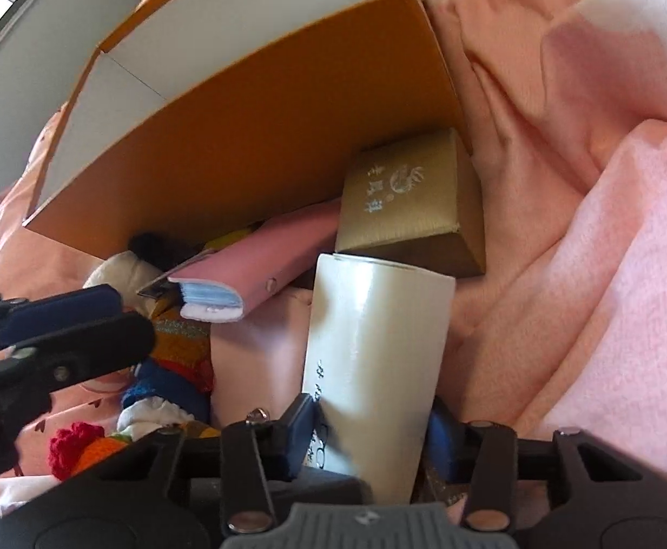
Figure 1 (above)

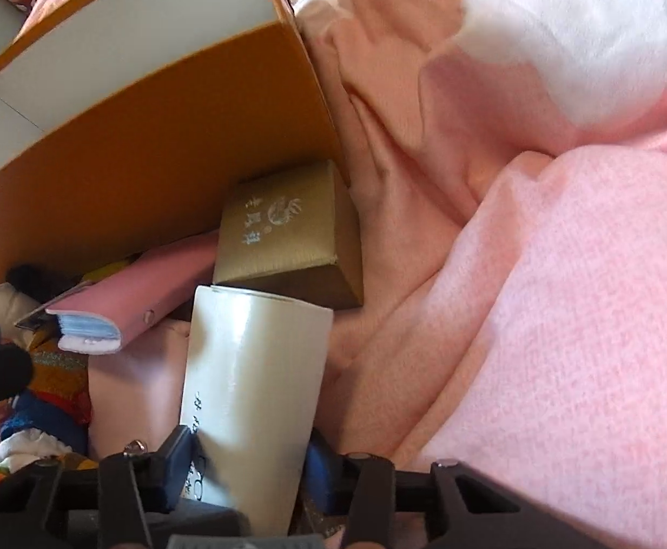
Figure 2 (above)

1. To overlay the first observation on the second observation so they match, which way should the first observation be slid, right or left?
left
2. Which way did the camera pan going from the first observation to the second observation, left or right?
right
